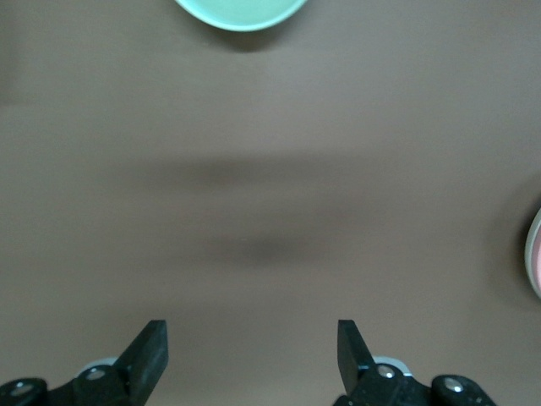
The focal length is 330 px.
depth reading for point (399, 41) ... 316 millimeters
farther object (point (244, 303) | point (392, 99)) ... point (244, 303)
point (56, 386) observed depth ... 397 millimeters
less depth (point (442, 233) vs point (276, 54)) ... point (276, 54)
point (467, 333) depth value ... 420 millimeters
